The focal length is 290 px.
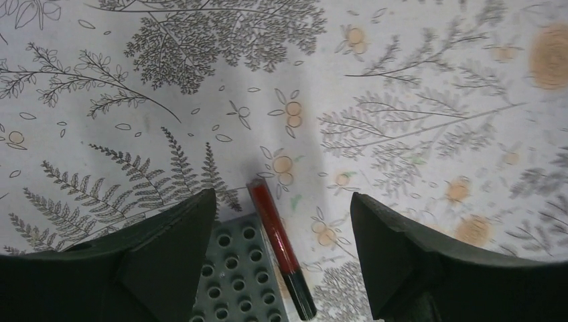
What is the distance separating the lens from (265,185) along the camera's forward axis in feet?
0.604

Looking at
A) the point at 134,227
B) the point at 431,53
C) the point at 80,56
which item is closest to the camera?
the point at 134,227

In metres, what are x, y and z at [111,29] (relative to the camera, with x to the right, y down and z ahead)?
(-0.100, -0.077, 0.164)

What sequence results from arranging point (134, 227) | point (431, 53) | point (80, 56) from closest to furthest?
point (134, 227) → point (80, 56) → point (431, 53)

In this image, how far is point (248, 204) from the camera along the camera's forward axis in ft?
0.626

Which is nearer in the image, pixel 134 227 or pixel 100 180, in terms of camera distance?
pixel 134 227

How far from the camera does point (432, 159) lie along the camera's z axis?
20.5cm

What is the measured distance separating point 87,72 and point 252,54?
97 millimetres

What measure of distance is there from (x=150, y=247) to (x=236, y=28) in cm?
14.0

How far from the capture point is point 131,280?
0.072 m

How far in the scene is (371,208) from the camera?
116 mm

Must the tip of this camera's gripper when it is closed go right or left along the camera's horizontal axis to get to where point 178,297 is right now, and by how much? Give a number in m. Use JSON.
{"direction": "left", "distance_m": 0.037}

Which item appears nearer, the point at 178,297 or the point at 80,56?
the point at 178,297

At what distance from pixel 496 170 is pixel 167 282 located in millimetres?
234

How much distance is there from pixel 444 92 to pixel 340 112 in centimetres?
7.6

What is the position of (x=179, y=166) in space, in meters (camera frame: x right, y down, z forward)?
(-0.066, 0.001, 0.181)

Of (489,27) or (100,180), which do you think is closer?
(100,180)

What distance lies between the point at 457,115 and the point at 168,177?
7.93 inches

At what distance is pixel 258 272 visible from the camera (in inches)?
7.42

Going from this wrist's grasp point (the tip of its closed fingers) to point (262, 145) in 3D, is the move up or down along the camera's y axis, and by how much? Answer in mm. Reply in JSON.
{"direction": "up", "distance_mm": 31}

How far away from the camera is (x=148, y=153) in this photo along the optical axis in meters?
0.177

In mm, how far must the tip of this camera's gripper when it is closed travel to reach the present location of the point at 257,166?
45

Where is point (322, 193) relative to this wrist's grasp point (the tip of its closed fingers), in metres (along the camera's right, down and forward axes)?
(0.028, 0.001, 0.048)

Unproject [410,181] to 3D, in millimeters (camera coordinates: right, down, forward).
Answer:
(90, 12, 205)

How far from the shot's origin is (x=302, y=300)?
0.638ft

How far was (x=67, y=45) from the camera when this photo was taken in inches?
6.37

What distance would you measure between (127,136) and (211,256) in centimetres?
9.1
